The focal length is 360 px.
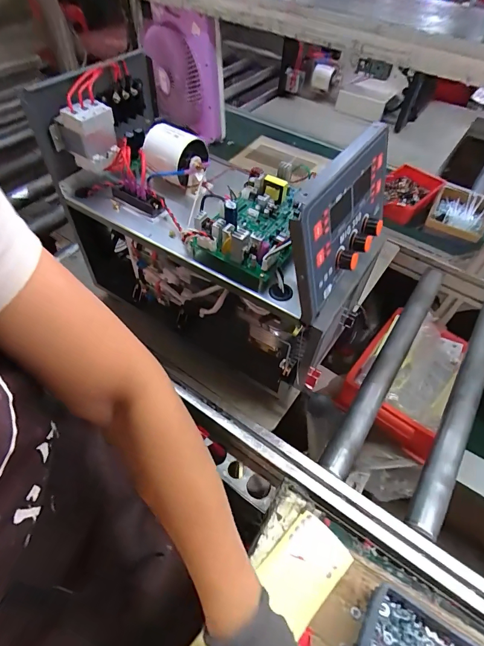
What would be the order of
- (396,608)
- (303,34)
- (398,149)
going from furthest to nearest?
(398,149)
(303,34)
(396,608)

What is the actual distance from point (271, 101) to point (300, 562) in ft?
5.096

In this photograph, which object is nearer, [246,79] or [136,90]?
[136,90]

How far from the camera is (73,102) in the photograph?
0.488m

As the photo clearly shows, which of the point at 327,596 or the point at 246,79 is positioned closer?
the point at 327,596

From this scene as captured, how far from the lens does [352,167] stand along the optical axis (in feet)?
1.279

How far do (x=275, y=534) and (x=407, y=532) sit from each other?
0.194 meters

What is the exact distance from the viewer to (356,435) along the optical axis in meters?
0.607

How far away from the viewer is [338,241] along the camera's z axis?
1.357ft

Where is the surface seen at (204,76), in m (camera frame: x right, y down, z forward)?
(-0.114, -0.741, 1.077)

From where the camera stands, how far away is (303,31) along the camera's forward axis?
0.743 metres

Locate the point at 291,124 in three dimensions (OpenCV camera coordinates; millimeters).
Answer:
(177, -714, 1286)

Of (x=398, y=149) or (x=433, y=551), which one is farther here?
(x=398, y=149)

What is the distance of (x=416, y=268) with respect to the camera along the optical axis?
0.917 metres

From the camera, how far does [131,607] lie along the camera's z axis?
46.0 centimetres

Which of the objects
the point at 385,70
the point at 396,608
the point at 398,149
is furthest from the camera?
the point at 385,70

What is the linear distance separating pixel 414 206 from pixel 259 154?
20.62 inches

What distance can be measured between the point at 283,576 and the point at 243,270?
39.5 centimetres

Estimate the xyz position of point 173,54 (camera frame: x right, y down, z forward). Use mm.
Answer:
(-208, -818, 1087)

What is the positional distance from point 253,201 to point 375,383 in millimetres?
402

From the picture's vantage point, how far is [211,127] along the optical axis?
3.940 ft

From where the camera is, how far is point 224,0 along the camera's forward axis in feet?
2.557

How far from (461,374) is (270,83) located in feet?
4.319
